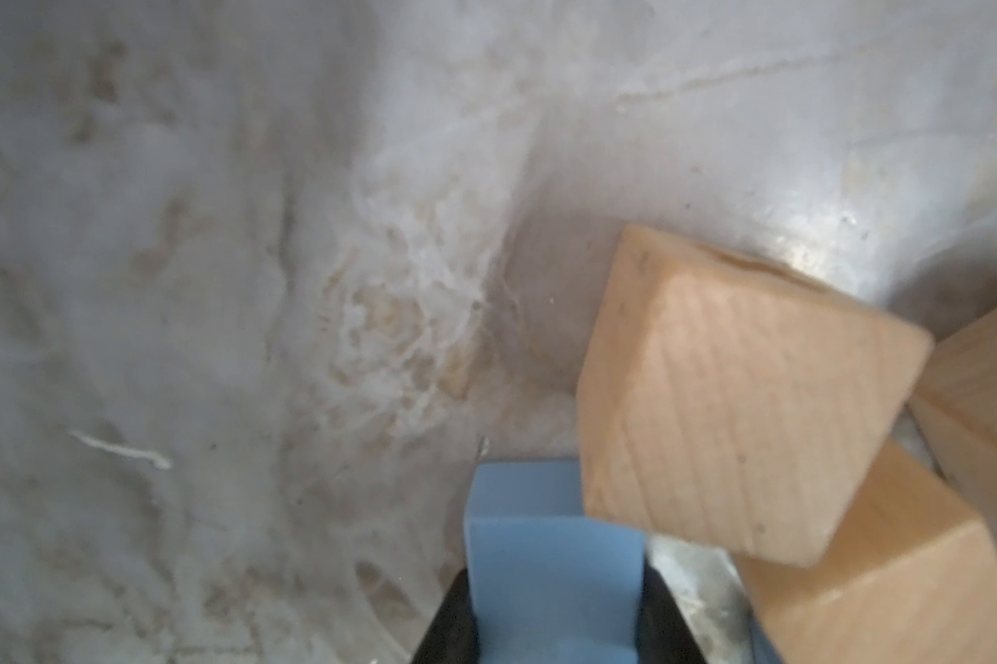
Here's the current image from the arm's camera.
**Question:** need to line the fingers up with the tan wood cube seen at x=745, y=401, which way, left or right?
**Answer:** Easy: right.

